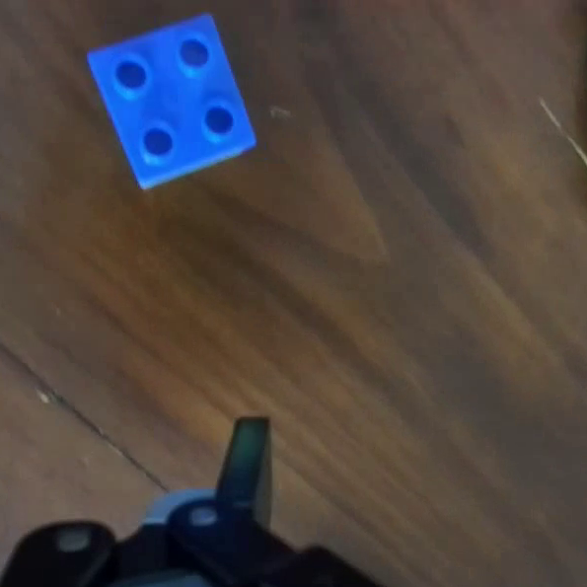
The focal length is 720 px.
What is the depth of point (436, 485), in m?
0.264
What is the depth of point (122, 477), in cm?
23.8
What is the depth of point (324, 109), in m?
0.228
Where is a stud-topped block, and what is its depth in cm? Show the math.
Pixel: (172, 103)
Edges: (112, 123), (234, 78)
Size in pixels = sqrt((234 - 112)**2 + (123 - 78)**2) = 130 px
True size ~ 3.2 cm
Distance = focal length * true size / size in pixels = 720 * 3.2 / 130 = 17.7 cm
